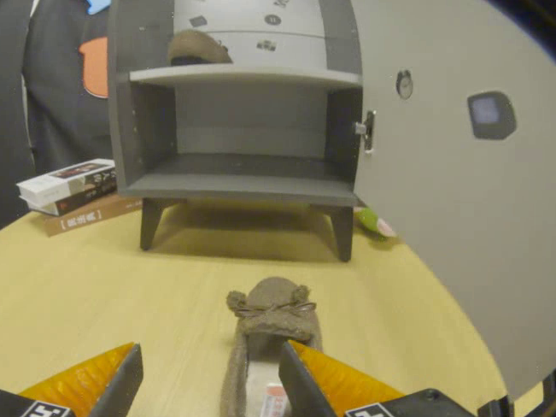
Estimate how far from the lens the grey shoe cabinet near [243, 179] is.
0.438 metres
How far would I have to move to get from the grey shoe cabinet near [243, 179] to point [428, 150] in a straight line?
0.287 metres
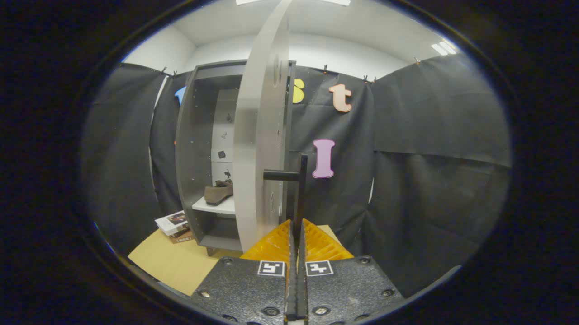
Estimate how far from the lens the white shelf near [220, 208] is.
0.477 metres
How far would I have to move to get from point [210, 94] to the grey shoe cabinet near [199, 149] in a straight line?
0.294 metres
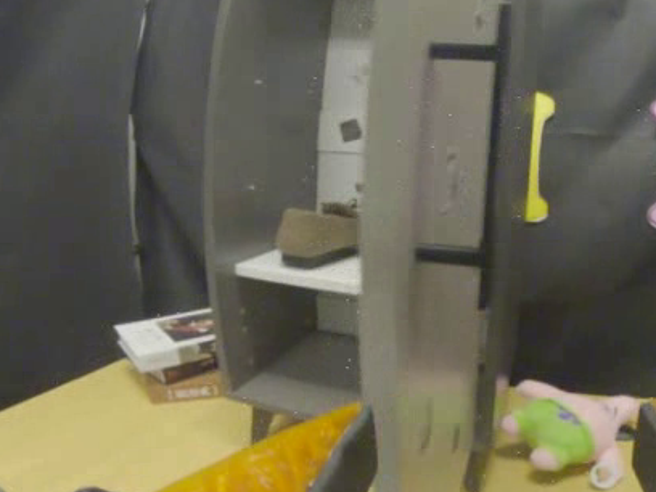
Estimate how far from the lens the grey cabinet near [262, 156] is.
0.752 metres
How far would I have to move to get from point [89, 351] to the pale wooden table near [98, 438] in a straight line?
0.582 metres
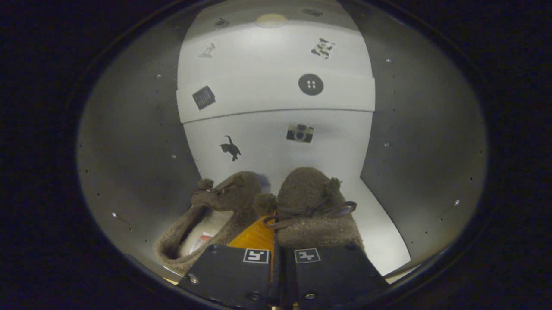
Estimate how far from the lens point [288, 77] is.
0.175 metres
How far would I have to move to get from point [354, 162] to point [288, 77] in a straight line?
0.212 metres
